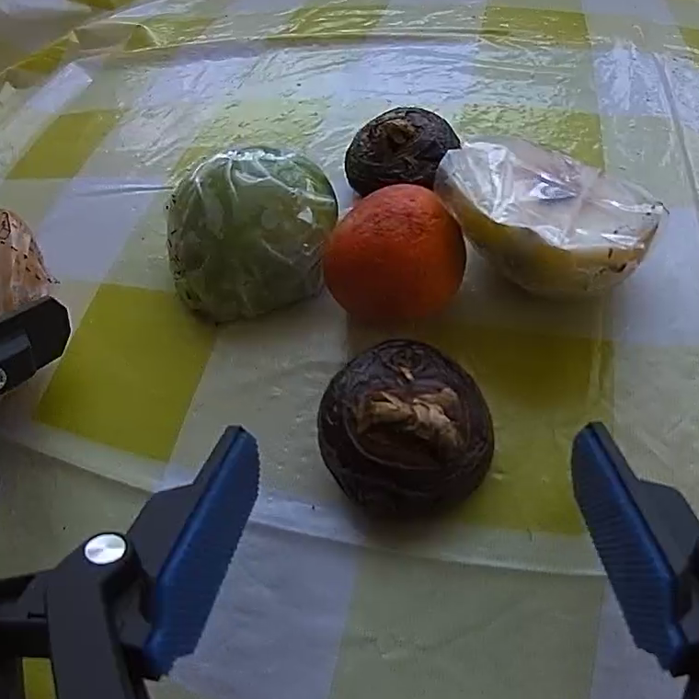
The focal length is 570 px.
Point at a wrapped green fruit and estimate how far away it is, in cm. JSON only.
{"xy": [249, 232], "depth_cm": 15.1}
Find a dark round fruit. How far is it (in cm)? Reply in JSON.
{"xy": [406, 424], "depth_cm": 11.5}
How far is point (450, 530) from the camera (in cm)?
12.3
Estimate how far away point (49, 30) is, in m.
0.341
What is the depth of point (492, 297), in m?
0.164
